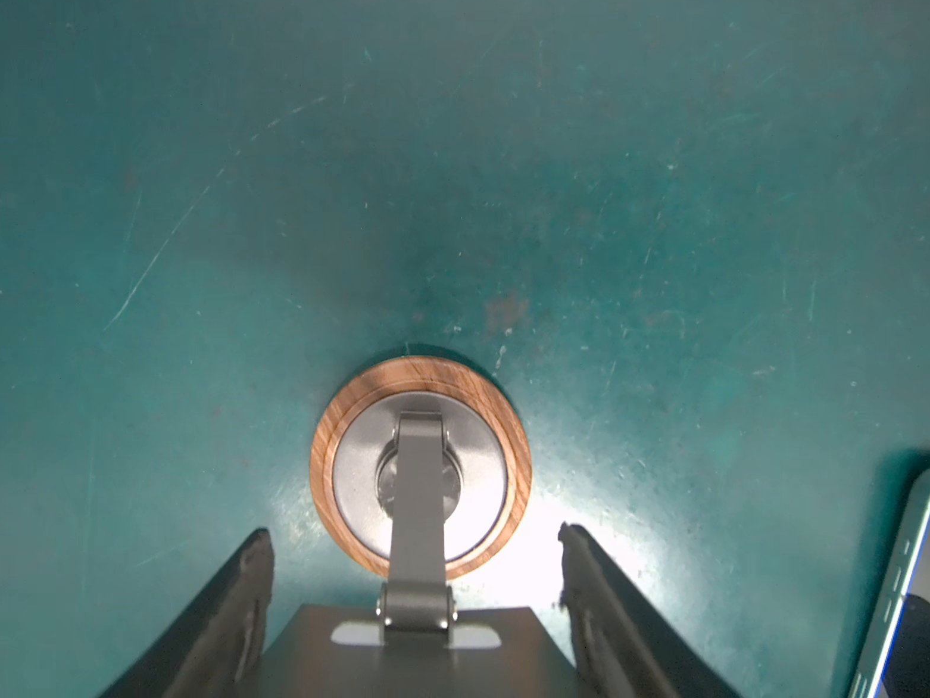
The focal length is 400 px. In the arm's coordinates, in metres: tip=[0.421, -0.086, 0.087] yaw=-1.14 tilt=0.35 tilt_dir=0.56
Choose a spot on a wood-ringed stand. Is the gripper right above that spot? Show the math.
Wood-ringed stand: at (361, 470)
Where the gripper would land: (409, 562)
Gap right in the image: about -0.022 m
Gap up in the image: about -0.011 m (as if seen from straight overhead; perspective puts the point's pixel above the landing spot)
Image right, in the arm's axes = (cos(yaw), sin(yaw)) = (cos(-1.14), sin(-1.14)) = (0.418, -0.909)
Image up, in the arm's axes = (-sin(yaw), cos(yaw)) = (0.909, 0.418)
Move = gap right * image right + gap up * image up = -0.022 * (0.418, -0.909) + (-0.011) * (0.909, 0.418) = (-0.019, 0.015) m
New position = tip + move = (0.421, -0.086) + (-0.019, 0.015) = (0.402, -0.071) m
Length of the move = sqrt((-0.019)^2 + 0.015^2) = 0.024 m
Lined up (within 0.02 m)? 0.024 >= 0.02, so no
